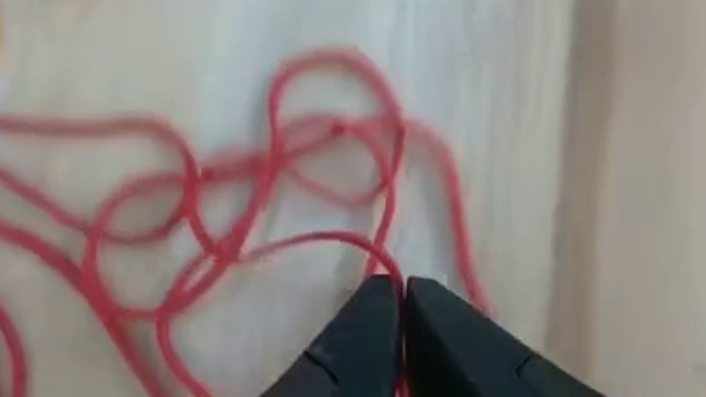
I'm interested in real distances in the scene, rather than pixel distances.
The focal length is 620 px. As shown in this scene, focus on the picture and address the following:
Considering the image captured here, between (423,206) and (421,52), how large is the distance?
1.52 inches

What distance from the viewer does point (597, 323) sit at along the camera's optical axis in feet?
0.47

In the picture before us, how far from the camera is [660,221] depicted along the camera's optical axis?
5.88 inches

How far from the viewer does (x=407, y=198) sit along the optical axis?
148 millimetres

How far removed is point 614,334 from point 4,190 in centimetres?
14.5

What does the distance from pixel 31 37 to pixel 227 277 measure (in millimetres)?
76

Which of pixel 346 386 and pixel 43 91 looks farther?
pixel 43 91

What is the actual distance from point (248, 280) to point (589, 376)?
0.265ft

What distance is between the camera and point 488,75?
0.15 meters

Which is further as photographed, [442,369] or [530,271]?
[530,271]

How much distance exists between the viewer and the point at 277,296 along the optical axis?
14.3cm

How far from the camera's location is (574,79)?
0.15m

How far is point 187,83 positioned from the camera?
0.15m

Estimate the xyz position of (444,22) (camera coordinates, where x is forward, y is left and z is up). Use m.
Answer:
(0.157, -0.023, 0.044)

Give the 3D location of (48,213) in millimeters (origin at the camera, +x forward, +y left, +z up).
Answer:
(144, 70, -4)

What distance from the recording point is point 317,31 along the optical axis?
155 millimetres

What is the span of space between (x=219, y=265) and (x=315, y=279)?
0.073 ft

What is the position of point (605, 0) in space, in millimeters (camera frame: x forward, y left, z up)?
(160, -65, 51)

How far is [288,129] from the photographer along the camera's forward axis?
150 mm

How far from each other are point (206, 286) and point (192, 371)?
19mm

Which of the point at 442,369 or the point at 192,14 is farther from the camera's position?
the point at 192,14
